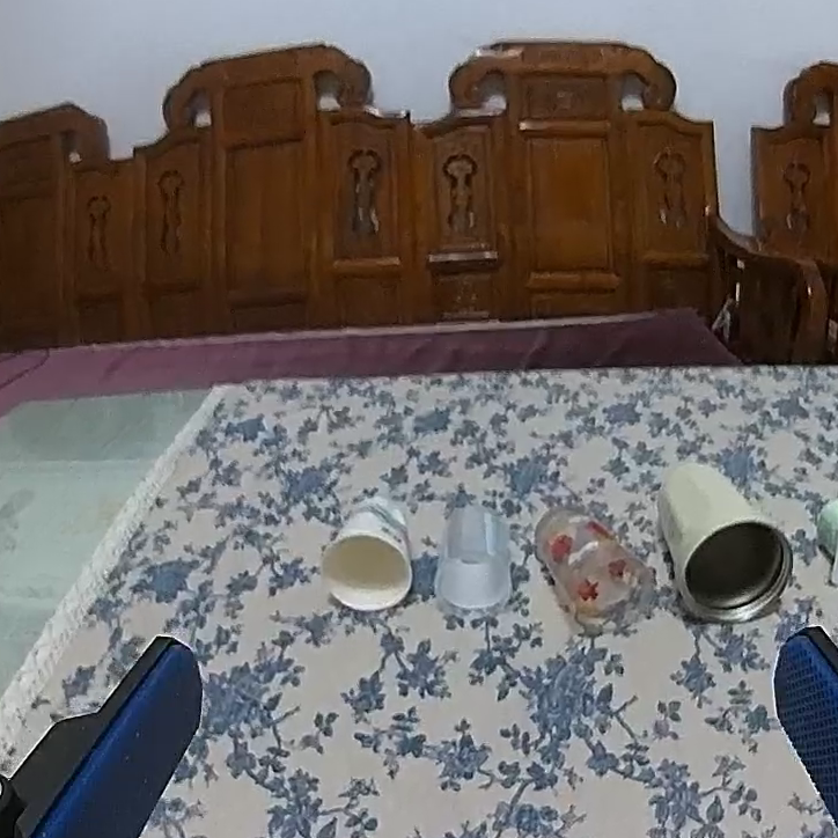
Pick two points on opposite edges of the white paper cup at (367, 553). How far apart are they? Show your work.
Actual size ≈ 7.0 cm
Endpoints: (323, 558), (410, 549)
Apparent size = √((410 − 323)² + (558 − 549)²) = 87 px
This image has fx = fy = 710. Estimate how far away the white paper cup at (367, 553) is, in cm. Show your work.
Distance = focal length × actual size / apparent size = 710 × 7.0 / 87 = 57.1 cm
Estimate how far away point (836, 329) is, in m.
1.214
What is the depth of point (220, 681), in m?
0.477
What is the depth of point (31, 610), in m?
0.540
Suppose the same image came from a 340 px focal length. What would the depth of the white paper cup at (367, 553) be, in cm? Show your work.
Distance = focal length × actual size / apparent size = 340 × 7.0 / 87 = 27.4 cm
